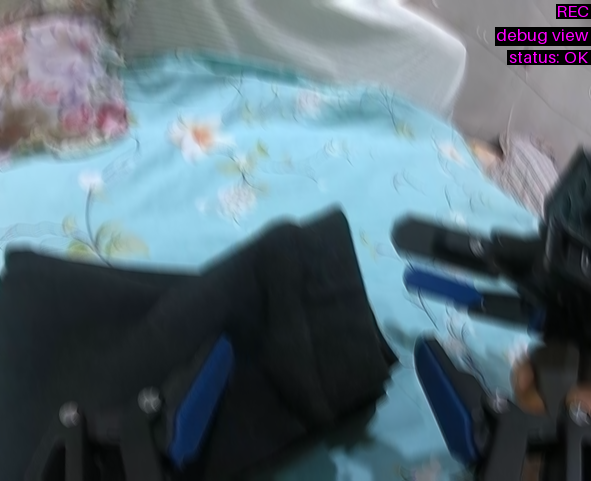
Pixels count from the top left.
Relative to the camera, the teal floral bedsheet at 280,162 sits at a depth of 41.7 cm.
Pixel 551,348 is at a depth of 12.4 cm.
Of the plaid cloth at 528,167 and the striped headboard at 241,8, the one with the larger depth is the plaid cloth.
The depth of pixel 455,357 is 22.5 cm.
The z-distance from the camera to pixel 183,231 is 28.2 cm.
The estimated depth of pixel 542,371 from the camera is 12.7 cm.
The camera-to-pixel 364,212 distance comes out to 36.7 cm.
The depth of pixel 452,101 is 80.7 cm.
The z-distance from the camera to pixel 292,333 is 13.4 cm.
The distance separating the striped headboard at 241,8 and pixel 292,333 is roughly 57.6 cm.
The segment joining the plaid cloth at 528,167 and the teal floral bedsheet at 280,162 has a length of 140.4 cm.
